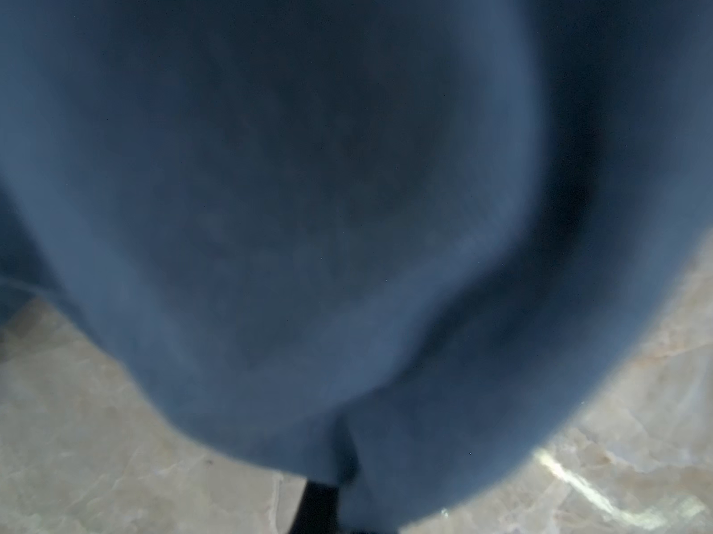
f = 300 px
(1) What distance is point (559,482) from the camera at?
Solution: It's 10.1 centimetres away.
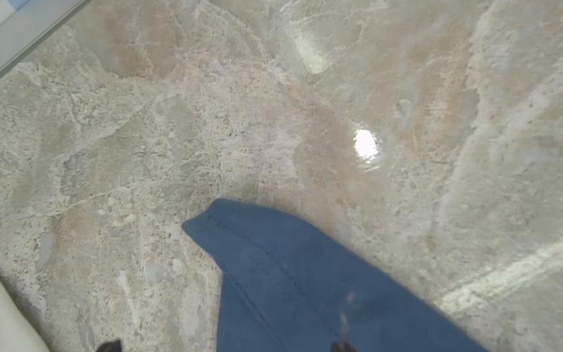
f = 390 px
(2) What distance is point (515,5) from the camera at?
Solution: It's 15.5 centimetres away.
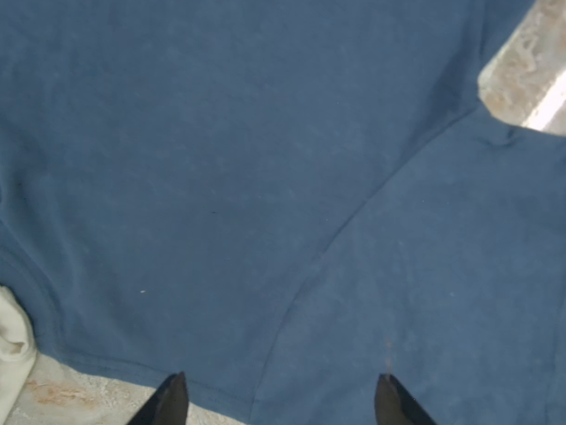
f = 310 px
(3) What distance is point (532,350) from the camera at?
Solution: It's 18.1 centimetres away.
